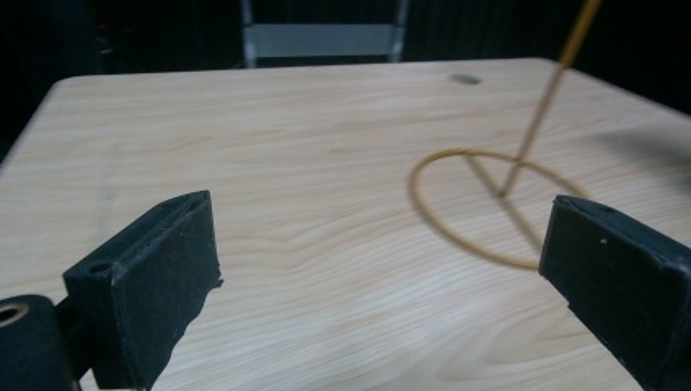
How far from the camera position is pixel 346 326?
199 millimetres

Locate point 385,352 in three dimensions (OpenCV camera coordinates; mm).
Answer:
(21, 84, 189)

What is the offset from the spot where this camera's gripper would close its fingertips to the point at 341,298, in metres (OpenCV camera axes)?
(-0.012, 0.055, 0.100)

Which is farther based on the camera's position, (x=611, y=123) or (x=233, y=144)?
(x=611, y=123)

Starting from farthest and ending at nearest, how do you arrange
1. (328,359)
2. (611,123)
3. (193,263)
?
(611,123) > (328,359) > (193,263)

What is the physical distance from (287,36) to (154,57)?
67.3cm

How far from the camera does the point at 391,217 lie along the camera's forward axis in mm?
277

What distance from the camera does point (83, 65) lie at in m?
1.186

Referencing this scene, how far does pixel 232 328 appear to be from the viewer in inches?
7.60

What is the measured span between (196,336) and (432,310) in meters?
0.134

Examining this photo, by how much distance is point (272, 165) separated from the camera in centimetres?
32.2

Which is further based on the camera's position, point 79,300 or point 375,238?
point 375,238

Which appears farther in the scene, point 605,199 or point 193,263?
point 605,199

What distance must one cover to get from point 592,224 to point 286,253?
0.190m

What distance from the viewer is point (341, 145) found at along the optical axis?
0.360 meters

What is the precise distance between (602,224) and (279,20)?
6.432 feet

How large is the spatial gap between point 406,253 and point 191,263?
0.187 metres

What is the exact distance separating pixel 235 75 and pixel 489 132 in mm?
346

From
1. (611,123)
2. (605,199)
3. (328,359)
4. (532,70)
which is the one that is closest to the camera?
(328,359)

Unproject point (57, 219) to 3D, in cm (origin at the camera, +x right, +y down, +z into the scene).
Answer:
(-20.4, 1.6, 24.9)

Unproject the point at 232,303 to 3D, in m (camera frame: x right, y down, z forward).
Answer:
(-0.066, 0.063, 0.205)

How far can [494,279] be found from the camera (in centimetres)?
23.5

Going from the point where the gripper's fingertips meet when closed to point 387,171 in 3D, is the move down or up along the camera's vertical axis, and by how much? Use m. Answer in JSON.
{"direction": "up", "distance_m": 0.030}

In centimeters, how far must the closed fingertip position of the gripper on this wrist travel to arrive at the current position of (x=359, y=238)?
14.4

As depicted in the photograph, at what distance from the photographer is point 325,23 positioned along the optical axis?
1.717m

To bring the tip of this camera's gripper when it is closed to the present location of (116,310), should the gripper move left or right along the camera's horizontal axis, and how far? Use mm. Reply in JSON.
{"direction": "left", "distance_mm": 46}

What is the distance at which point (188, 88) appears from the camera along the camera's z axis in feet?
1.466
